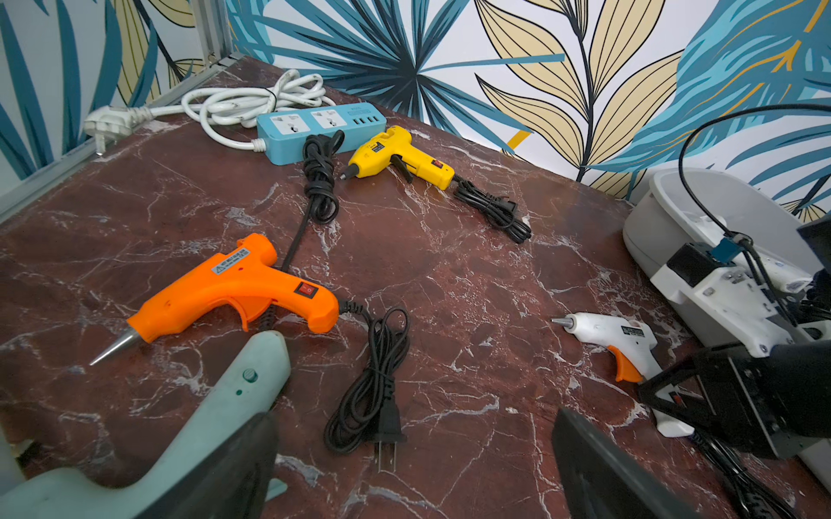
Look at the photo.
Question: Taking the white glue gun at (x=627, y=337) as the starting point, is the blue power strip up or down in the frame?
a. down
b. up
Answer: b

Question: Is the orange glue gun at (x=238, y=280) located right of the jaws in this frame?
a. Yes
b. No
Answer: b

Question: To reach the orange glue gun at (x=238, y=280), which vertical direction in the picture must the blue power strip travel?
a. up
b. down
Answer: b

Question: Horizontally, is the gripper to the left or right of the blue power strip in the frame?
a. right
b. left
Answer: a

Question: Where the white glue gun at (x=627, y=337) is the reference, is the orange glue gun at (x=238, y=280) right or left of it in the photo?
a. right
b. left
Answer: b

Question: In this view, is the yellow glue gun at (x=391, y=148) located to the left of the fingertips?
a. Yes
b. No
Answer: a

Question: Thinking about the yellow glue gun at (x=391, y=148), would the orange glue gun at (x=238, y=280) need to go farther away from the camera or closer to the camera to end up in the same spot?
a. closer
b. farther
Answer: b

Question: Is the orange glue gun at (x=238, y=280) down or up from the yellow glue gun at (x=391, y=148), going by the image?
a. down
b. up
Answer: a

